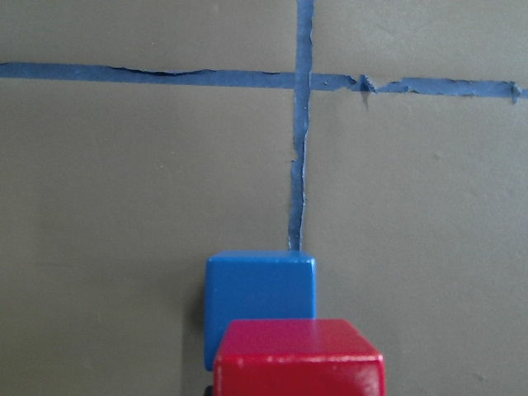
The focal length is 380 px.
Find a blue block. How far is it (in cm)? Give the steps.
Position in the image: (250, 285)
Edges: (205, 310), (315, 310)
Size in pixels = 315 − 205 = 110 px
True size ≈ 5.0 cm
Depth = focal length × true size ÷ size in pixels = 380 × 5.0 ÷ 110 = 17.3 cm
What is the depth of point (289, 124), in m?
0.225
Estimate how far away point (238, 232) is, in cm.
22.1
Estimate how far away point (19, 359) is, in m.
0.217
